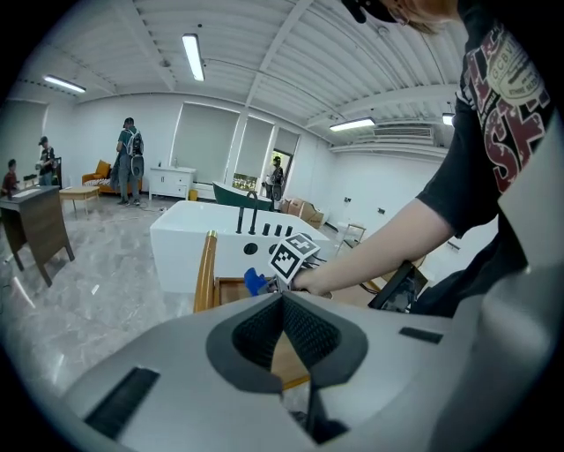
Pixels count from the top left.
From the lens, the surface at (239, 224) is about 87.9 centimetres away.
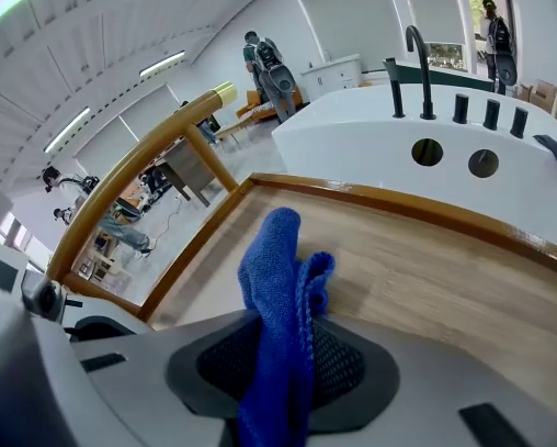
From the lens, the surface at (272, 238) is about 11.0 centimetres away.
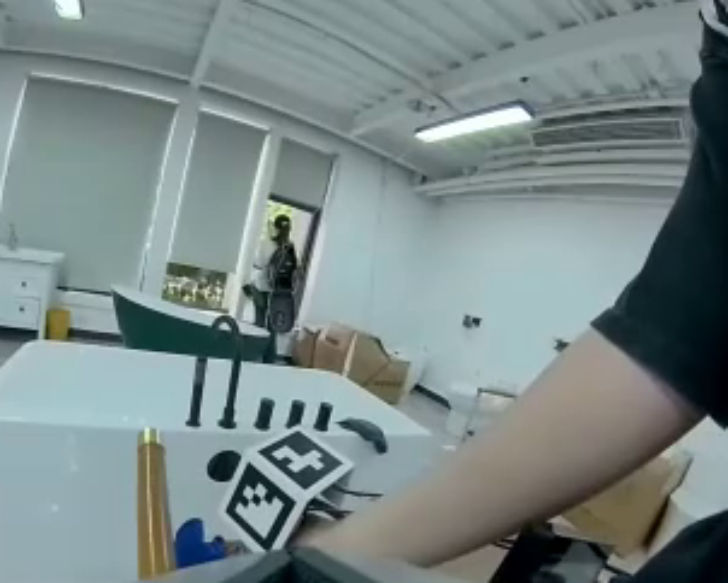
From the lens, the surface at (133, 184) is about 310.9 centimetres away.
